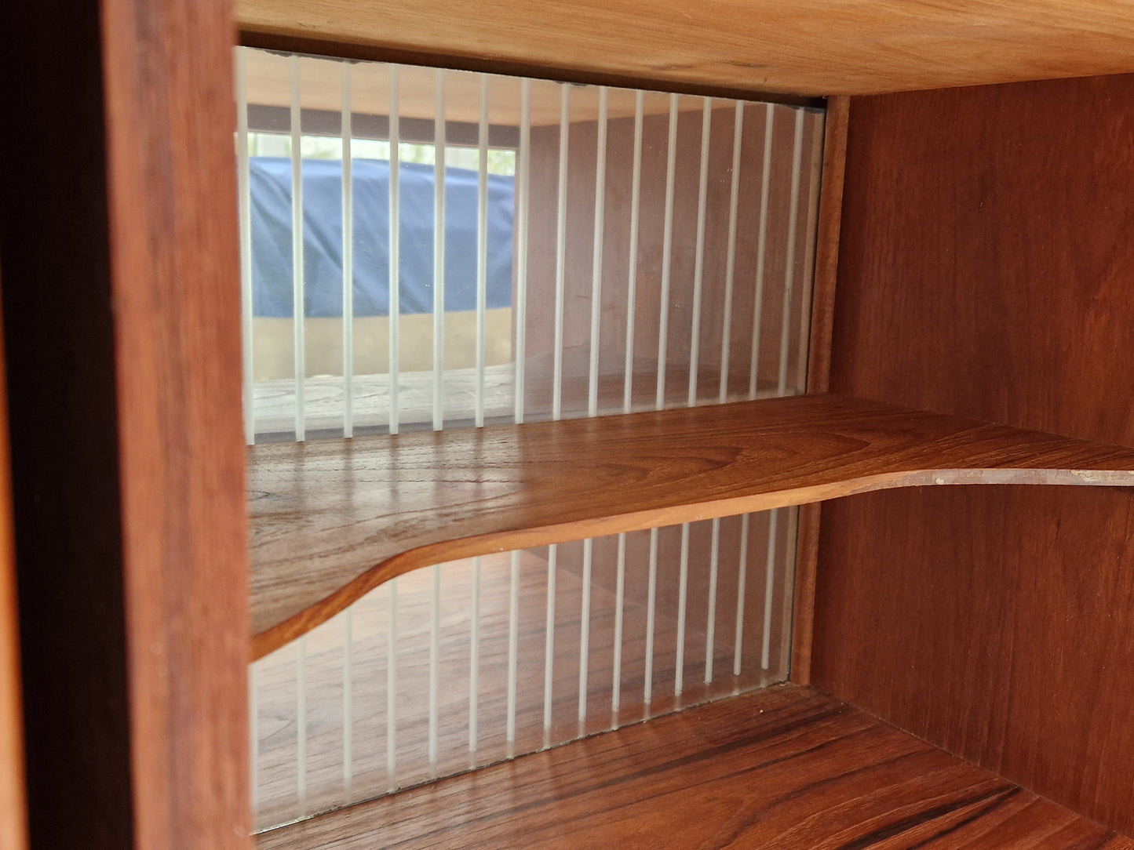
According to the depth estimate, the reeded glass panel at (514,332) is 90.7cm from the camera.
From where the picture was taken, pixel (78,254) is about 47.6cm away.
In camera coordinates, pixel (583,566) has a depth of 96.9cm.
